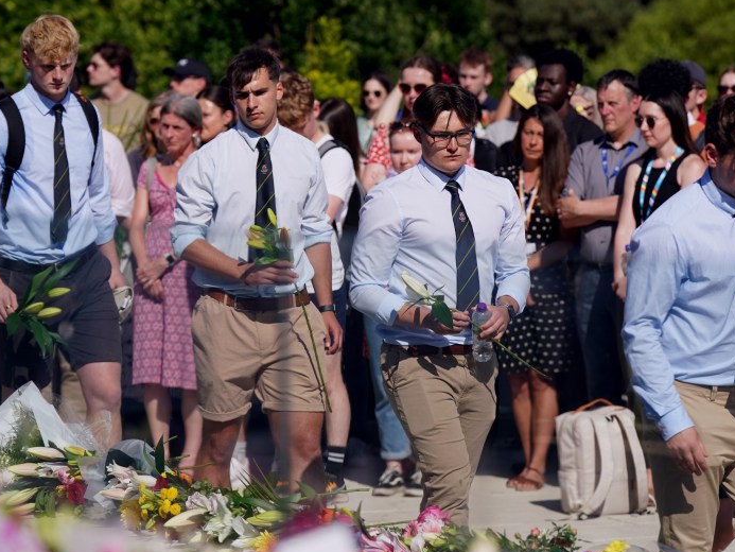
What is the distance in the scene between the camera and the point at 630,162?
15.6 metres

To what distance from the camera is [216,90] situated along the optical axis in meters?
16.5

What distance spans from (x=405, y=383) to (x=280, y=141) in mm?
1652

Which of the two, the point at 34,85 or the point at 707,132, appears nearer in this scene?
the point at 707,132

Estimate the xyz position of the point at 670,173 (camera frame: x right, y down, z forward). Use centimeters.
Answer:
(160, -54, 1504)

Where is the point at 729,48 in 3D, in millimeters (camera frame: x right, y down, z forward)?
(8669, -5453, 68380)

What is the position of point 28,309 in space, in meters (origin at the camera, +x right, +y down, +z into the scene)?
(-1.35, 0.13, 11.34)

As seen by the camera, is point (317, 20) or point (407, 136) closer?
point (407, 136)

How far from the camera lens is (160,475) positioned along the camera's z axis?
11.5 metres

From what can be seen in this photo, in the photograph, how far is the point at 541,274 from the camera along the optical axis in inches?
628

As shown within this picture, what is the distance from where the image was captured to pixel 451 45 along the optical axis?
58.7 meters

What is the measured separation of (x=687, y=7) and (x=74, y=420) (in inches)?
2377

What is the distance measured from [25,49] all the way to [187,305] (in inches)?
54.3

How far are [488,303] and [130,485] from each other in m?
1.69

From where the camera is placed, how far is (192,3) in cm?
4817

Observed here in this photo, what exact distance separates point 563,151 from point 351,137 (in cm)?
169

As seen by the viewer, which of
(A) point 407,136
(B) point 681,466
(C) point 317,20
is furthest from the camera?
(C) point 317,20

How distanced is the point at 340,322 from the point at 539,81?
12.9ft

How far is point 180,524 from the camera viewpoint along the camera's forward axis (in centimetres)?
1078

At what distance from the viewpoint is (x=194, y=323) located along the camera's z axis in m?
12.3

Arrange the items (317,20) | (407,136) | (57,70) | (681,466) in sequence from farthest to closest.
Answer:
(317,20), (407,136), (57,70), (681,466)

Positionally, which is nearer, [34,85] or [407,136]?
[34,85]

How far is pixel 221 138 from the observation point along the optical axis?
12.5 metres
